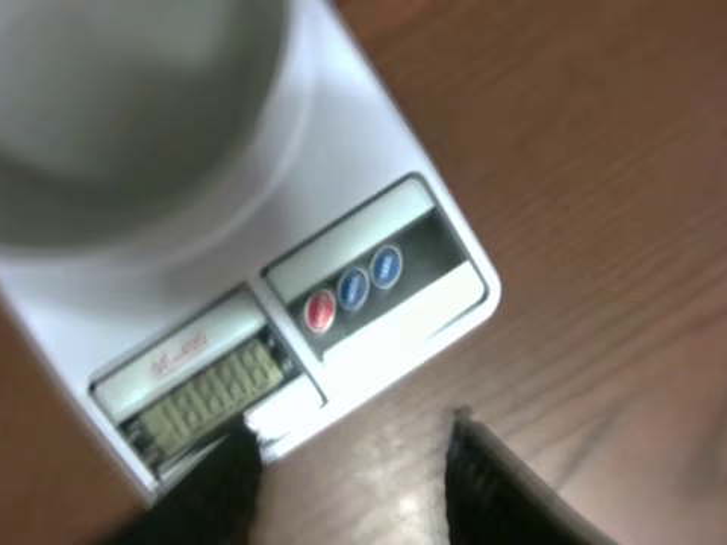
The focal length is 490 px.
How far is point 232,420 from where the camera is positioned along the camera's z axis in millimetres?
177

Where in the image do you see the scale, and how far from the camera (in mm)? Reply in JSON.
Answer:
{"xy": [388, 327], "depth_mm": 181}

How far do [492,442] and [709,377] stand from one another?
96 millimetres

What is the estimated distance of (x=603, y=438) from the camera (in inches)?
8.05

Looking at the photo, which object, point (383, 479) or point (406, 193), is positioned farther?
point (383, 479)

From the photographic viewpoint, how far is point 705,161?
207 mm

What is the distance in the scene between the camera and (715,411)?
20.8 cm

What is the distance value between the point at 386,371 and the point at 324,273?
1.72 inches

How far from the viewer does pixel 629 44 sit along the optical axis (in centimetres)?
20.4

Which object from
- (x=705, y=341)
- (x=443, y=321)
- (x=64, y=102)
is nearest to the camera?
(x=64, y=102)

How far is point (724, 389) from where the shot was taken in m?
0.208

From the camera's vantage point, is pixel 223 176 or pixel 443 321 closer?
pixel 223 176

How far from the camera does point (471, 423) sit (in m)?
0.201

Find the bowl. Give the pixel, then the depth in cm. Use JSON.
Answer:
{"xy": [94, 105], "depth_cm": 15.2}

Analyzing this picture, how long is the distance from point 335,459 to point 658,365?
0.139 m

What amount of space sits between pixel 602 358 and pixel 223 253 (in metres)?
0.157

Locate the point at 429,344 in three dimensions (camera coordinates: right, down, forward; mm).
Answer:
(24, 27, 184)

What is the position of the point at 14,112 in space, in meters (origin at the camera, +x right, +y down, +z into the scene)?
(-0.108, -0.049, 0.149)

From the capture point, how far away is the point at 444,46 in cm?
19.9
